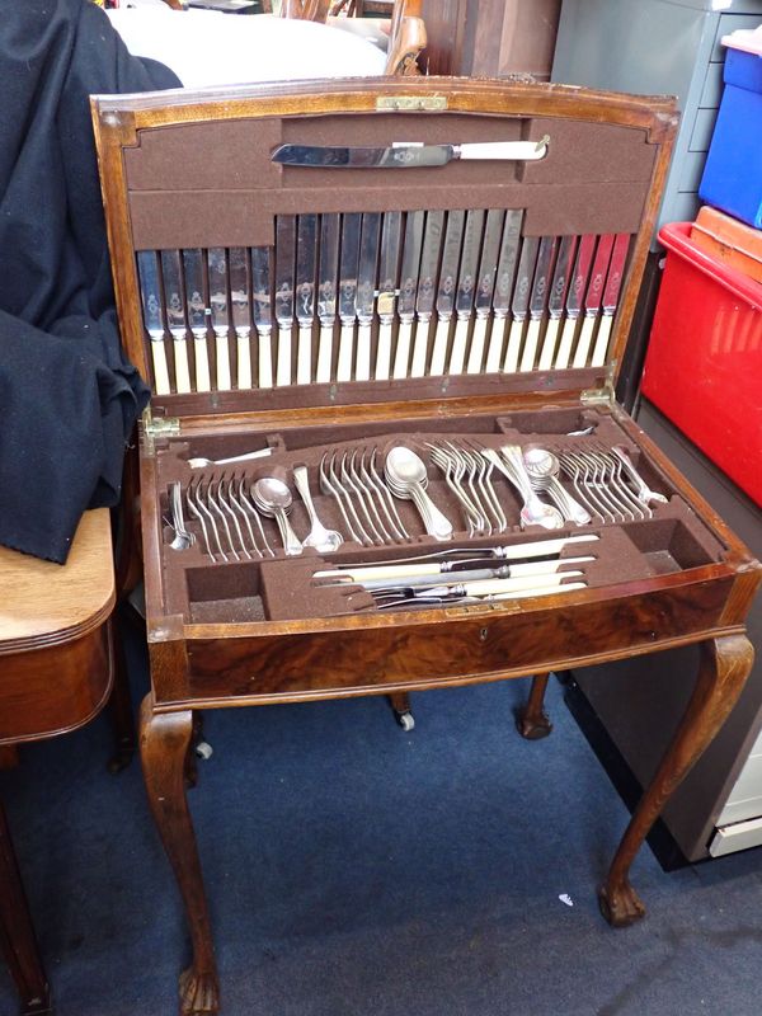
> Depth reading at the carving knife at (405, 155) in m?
1.66 metres.
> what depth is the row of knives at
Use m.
1.78 metres.
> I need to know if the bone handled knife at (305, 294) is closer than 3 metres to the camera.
Yes.
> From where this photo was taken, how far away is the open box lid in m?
1.65 metres.
